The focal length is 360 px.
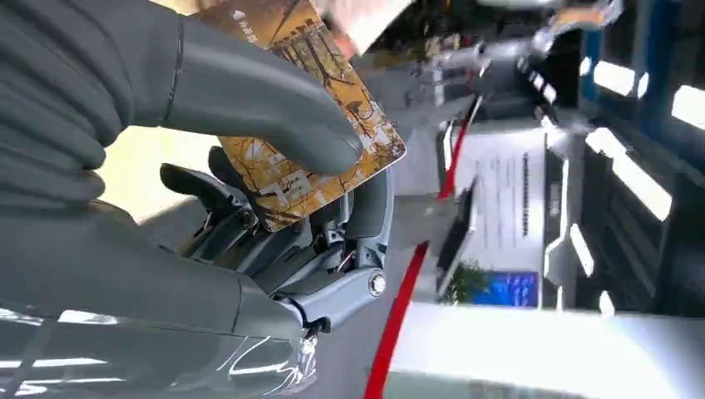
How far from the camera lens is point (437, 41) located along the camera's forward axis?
5.981ft

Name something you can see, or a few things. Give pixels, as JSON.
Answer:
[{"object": "card", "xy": [366, 125]}]

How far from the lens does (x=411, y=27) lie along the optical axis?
181.5 cm

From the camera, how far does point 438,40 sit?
5.962 feet

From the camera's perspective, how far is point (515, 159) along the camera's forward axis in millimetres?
6287

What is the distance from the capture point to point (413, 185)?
494.0 centimetres

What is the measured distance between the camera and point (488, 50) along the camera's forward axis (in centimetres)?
175.1

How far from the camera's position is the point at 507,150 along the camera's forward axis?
6.31 meters

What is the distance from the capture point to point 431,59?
6.159 ft

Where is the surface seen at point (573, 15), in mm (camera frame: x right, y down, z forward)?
(1015, -862, 1642)

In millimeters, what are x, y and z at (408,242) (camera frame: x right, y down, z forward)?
(215, 156, 1398)
